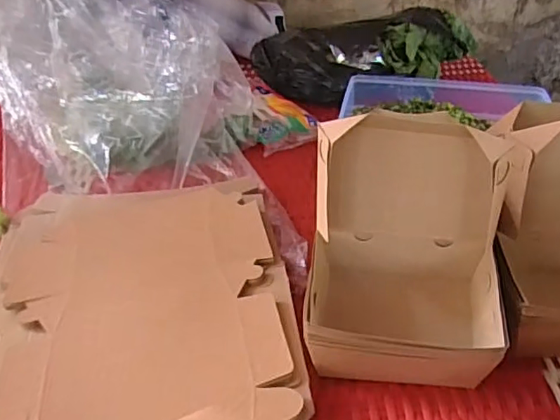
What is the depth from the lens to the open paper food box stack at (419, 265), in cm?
39.3
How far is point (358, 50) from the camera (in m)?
0.82
